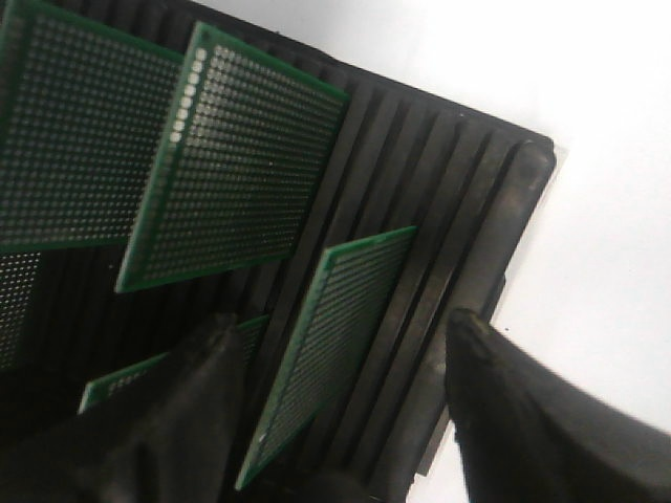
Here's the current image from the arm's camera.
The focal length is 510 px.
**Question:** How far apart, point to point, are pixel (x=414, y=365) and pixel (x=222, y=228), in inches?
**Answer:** That's roughly 3.5 in.

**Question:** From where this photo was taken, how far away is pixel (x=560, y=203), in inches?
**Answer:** I'd say 8.0 in.

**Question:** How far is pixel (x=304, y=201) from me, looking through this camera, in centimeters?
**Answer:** I'd estimate 17.7 cm.

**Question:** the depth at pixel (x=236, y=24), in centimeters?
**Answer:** It's roughly 18.5 cm from the lens.

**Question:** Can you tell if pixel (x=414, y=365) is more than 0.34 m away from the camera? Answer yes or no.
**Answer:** no

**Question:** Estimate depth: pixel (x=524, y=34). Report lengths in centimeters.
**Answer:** That's 20.0 cm.

